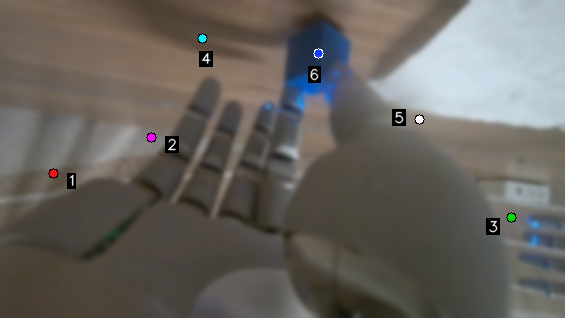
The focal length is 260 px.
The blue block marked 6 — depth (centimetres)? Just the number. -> 13.2
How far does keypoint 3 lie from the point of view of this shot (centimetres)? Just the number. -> 71.3
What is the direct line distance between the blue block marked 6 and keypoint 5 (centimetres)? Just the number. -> 21.0
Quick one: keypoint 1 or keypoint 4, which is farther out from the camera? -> keypoint 1
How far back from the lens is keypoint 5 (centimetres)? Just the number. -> 29.8
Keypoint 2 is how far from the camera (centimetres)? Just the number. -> 56.2
